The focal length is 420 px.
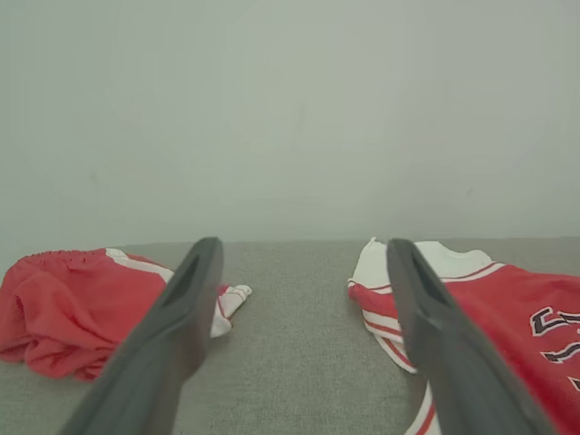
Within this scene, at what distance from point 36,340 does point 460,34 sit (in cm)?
61.7

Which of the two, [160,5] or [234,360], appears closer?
[234,360]

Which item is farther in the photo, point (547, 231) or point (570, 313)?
point (547, 231)

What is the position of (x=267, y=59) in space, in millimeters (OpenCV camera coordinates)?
(-33, -224, 596)

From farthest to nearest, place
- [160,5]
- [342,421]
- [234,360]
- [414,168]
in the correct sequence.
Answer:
[414,168], [160,5], [234,360], [342,421]

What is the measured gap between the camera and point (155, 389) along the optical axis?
0.069 metres

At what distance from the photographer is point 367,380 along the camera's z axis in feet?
0.926

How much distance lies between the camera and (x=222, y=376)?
29.3cm

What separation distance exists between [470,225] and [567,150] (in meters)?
0.181

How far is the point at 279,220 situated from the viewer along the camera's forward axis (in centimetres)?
67.9

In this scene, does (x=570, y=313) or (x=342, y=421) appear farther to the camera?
(x=570, y=313)

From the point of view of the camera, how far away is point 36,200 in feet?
2.210

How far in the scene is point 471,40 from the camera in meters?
0.583

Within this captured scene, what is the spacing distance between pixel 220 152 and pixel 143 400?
0.597 meters

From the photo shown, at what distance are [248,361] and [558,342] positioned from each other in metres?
0.225

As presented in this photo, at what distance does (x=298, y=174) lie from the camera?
0.652 m

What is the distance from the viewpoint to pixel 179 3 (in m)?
0.573

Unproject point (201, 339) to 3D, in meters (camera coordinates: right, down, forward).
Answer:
(-0.019, 0.026, 0.087)

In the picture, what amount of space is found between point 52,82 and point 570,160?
0.796m

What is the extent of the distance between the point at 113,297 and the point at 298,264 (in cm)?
19.9

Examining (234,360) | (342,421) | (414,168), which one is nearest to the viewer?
(342,421)

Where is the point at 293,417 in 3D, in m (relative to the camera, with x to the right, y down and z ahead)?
(0.002, 0.129, 0.258)

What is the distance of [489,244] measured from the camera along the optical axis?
48.9cm
